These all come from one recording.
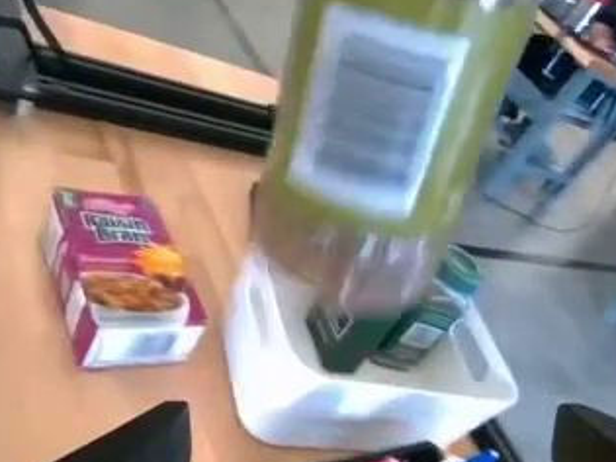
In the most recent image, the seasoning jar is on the right.
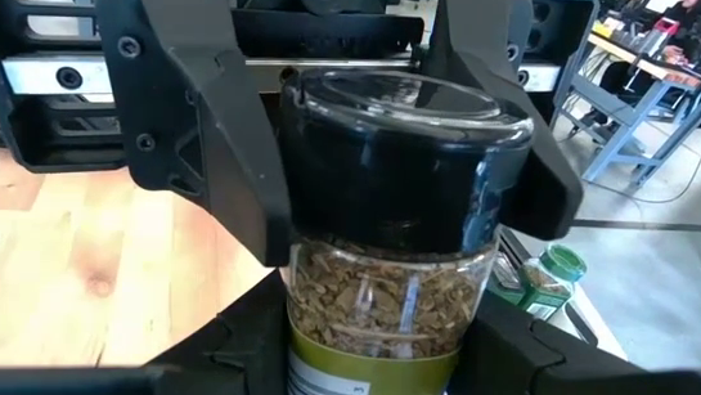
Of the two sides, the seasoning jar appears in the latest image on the right.
